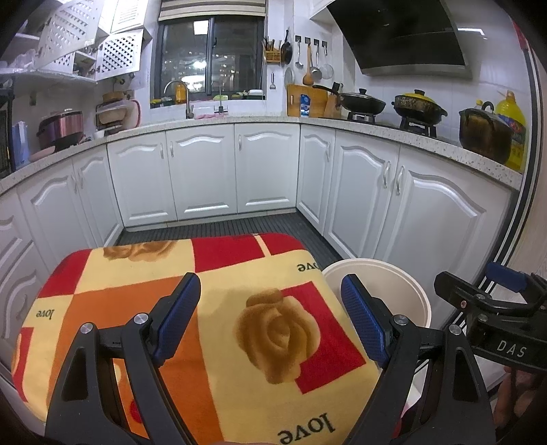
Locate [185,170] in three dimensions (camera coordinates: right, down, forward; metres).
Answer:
(-0.571, -0.357, 1.300)

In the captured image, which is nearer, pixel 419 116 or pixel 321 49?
pixel 419 116

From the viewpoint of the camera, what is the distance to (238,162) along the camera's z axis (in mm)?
1383

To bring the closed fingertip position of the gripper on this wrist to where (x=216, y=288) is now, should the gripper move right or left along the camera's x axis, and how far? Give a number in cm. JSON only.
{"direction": "left", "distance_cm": 8.1}

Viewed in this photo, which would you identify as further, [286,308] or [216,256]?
[216,256]

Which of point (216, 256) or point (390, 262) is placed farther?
point (390, 262)

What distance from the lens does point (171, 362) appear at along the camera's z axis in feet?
0.612

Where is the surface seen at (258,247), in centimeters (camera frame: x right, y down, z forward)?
(-2.4, 4.5, 39.9)

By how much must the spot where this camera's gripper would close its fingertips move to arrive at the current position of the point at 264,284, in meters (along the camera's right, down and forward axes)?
(-0.009, 0.058, 0.182)

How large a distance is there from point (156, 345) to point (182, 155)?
4.553 ft

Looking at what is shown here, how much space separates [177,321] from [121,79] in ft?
7.096

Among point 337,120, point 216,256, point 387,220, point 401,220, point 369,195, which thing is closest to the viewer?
point 216,256

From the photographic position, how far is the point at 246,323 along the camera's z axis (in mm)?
249

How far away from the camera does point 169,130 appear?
1.141m

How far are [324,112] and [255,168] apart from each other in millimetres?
806

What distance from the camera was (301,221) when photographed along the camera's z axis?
5.132 feet

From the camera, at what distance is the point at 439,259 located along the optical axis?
1.657 ft

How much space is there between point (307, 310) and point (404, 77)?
1.513 m

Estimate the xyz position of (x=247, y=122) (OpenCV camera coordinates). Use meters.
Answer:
(-0.156, -0.665, 1.263)

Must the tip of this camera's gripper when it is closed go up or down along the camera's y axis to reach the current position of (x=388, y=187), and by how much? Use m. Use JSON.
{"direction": "up", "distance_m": 0.173}

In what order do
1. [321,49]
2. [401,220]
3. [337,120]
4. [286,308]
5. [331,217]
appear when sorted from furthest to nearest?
[321,49]
[331,217]
[337,120]
[401,220]
[286,308]

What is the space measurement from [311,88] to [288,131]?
505 millimetres

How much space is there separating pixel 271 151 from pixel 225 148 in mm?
322

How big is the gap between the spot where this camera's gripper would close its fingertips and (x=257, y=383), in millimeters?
143

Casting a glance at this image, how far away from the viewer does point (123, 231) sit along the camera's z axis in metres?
1.342

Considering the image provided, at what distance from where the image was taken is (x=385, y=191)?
0.728 m

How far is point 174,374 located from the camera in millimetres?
173
